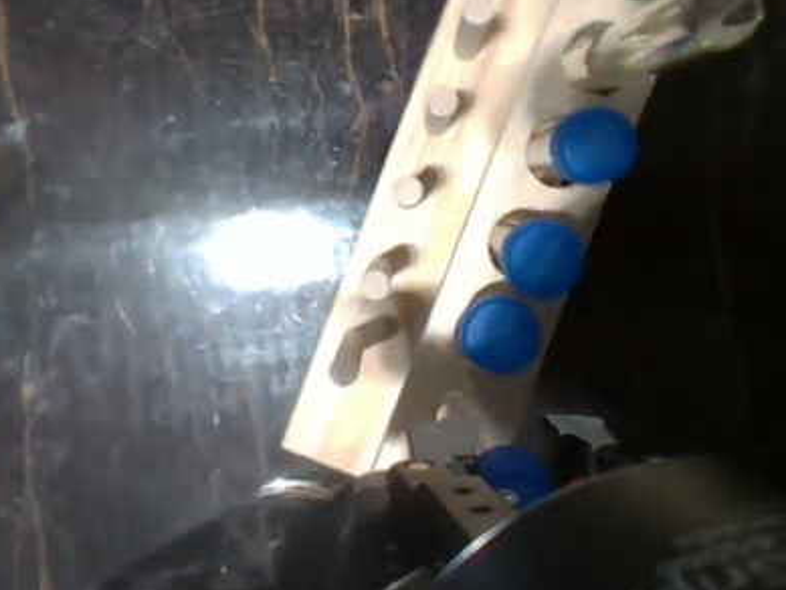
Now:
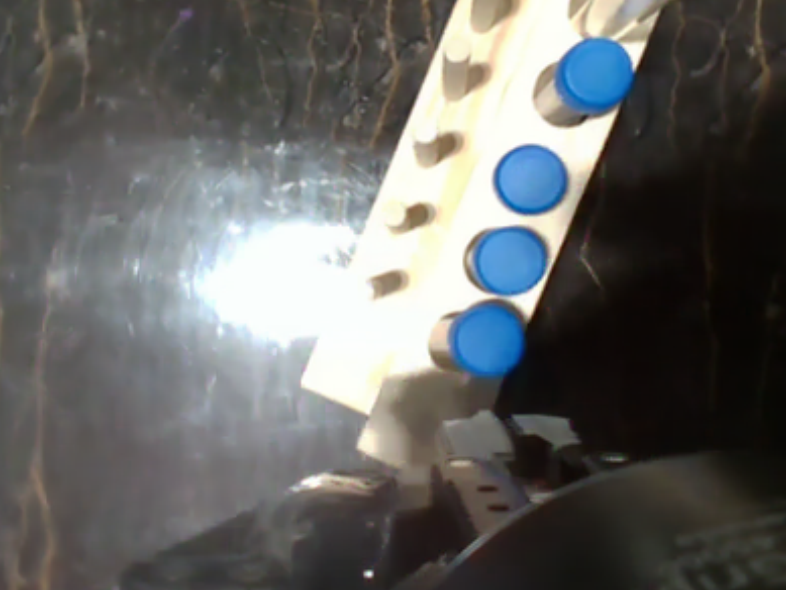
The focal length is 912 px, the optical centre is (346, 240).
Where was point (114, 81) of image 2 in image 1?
[61, 167]
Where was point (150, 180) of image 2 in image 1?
[117, 269]
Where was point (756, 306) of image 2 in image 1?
[779, 314]
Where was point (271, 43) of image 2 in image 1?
[226, 103]
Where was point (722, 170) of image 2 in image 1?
[725, 176]
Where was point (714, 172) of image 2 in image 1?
[717, 179]
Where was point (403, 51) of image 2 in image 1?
[369, 93]
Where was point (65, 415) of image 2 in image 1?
[65, 531]
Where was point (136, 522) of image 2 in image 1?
out of view
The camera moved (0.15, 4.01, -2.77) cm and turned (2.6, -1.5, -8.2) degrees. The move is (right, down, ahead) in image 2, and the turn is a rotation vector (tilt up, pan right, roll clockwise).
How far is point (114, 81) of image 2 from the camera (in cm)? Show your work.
Same point in image 1: (61, 167)
Lens distortion: small
With the camera's turn undone = (61, 167) rotated by (-2.6, 1.5, 8.2) degrees = (98, 171)
Shift in y = 171 − 81 = 90 px
Pixels from centre = 171 − 240 = -69 px
Depth = (focal length × move down − pixels from centre × move ahead) ÷ shift = (912 × 4.01 − (-69) × (-2.77)) ÷ 90 = (3657.12 − 191.13) ÷ 90 = 3465.99 ÷ 90 = 38.5 cm
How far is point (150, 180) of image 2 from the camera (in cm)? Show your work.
Same point in image 1: (117, 269)
Lens distortion: small
With the camera's turn undone = (117, 269) rotated by (-2.6, 1.5, 8.2) degrees = (137, 279)
Shift in y = 279 − 180 = 99 px
Pixels from centre = 279 − 240 = 39 px
Depth = (focal length × move down − pixels from centre × move ahead) ÷ shift = (912 × 4.01 − 39 × (-2.77)) ÷ 99 = (3657.12 − (-108.03)) ÷ 99 = 3765.15 ÷ 99 = 38.0 cm
